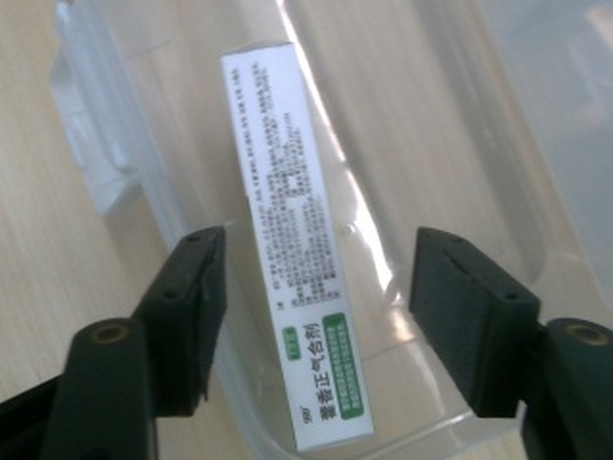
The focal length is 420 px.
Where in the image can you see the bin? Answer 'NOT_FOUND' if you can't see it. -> (468, 123)
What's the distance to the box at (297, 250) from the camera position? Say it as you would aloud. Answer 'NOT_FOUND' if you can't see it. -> Six inches
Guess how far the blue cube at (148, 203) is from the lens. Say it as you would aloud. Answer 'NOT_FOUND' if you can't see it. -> NOT_FOUND
